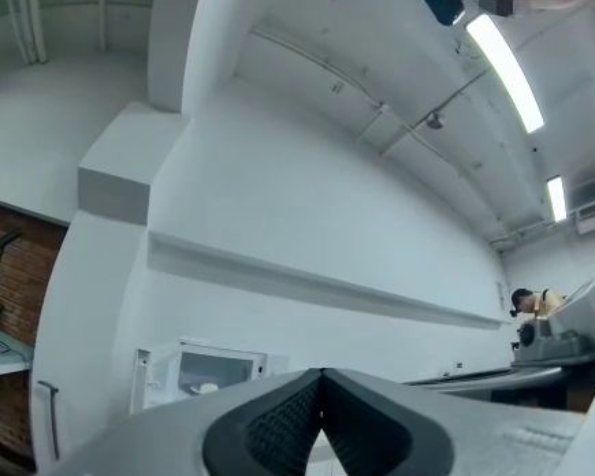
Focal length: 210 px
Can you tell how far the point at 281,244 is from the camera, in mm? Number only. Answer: 1225
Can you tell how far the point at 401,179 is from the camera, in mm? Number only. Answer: 2196
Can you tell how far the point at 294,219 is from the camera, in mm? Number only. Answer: 1341
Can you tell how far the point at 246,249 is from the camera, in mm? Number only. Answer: 1122
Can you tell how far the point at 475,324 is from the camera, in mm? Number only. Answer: 2127
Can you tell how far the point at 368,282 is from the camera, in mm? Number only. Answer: 1388
